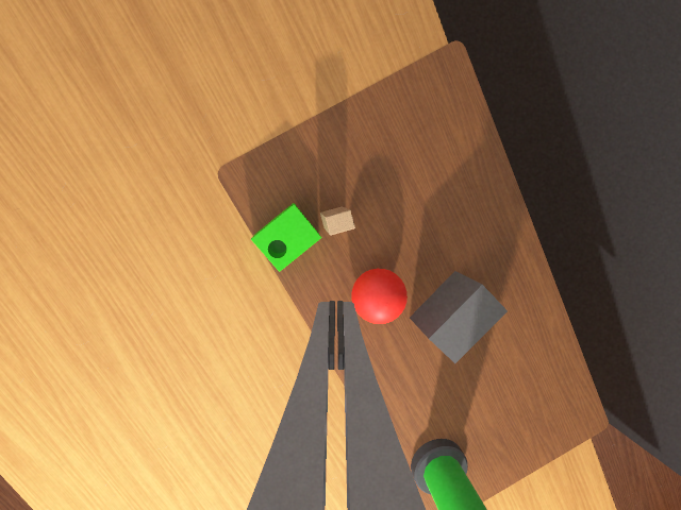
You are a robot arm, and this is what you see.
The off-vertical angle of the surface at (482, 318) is 90 degrees.
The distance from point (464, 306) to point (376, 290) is 0.116 metres.
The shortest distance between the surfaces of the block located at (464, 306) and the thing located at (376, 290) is 0.038 metres.
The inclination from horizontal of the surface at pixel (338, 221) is 0 degrees.
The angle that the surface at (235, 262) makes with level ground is 0 degrees.
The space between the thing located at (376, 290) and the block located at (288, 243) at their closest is 0.074 metres.
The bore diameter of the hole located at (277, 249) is 0.023 metres.
